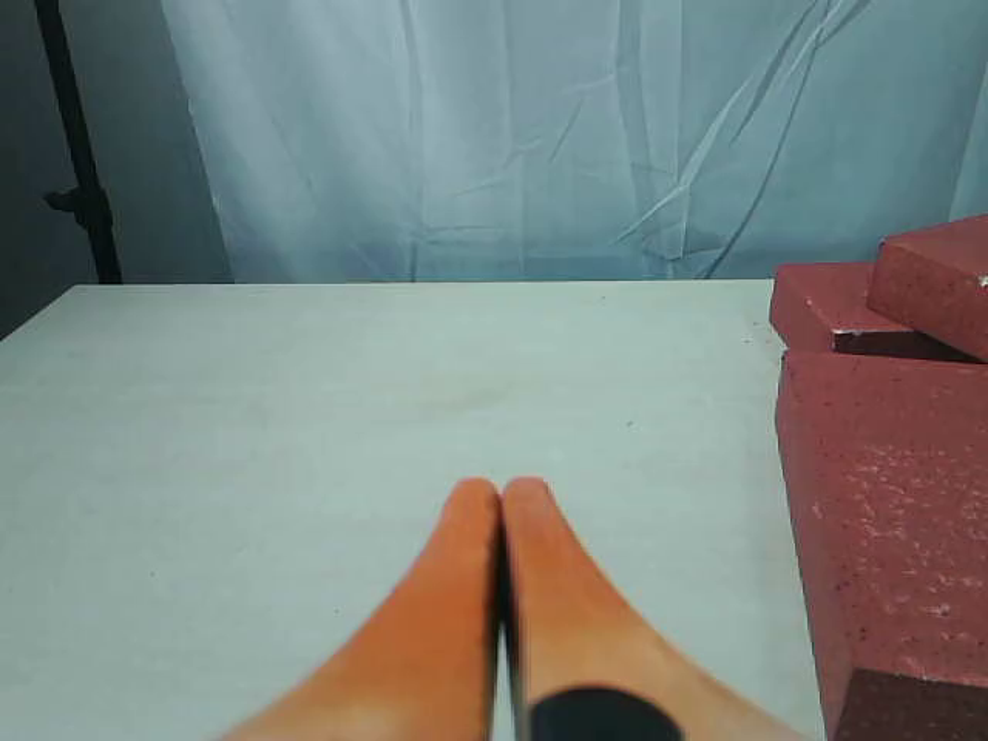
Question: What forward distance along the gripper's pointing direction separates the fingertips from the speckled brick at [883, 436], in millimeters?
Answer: 242 mm

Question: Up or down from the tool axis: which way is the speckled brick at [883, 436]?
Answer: down

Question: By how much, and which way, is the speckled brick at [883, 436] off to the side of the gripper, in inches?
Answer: right: 7.7 in

